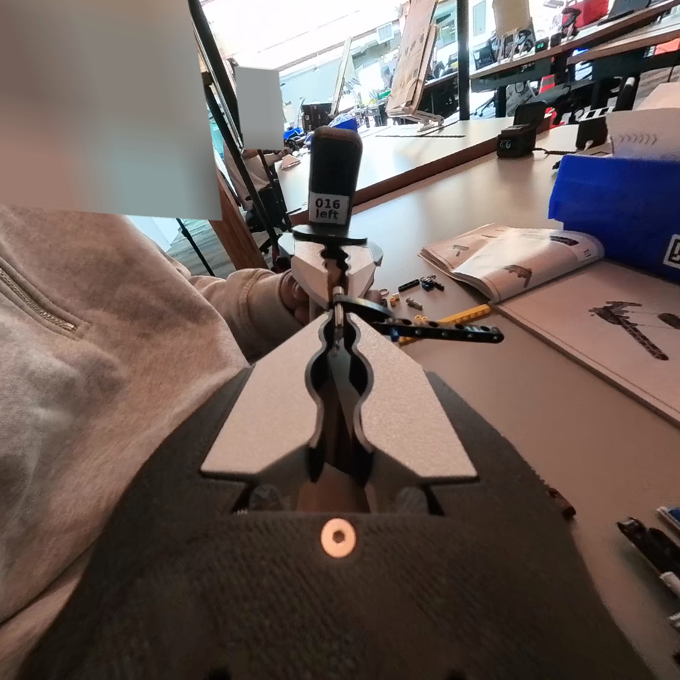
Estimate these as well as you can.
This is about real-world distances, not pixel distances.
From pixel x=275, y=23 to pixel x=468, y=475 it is 254.2 inches.
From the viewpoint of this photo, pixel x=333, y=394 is 11.6 inches away.
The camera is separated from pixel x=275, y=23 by 169.4 inches.
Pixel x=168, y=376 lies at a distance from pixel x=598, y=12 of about 230.5 inches.
